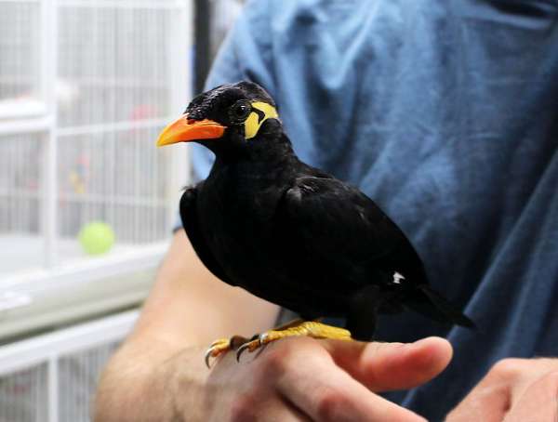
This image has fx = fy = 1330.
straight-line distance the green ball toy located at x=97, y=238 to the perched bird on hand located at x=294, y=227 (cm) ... 135.1
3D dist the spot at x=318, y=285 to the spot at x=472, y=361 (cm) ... 40.8
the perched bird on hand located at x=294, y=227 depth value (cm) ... 72.9
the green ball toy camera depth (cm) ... 204.8
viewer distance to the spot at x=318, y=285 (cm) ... 73.2
